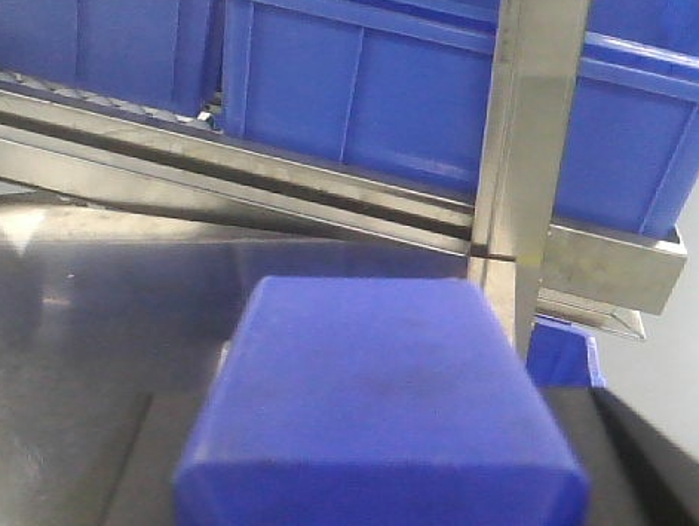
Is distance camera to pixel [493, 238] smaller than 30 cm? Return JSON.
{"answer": false}

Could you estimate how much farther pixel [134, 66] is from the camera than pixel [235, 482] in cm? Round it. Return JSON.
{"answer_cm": 67}

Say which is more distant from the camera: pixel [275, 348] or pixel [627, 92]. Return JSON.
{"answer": "pixel [627, 92]"}

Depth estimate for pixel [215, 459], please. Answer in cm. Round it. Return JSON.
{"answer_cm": 8}

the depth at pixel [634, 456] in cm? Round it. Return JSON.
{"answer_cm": 9}

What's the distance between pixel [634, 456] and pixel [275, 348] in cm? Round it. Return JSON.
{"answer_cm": 5}

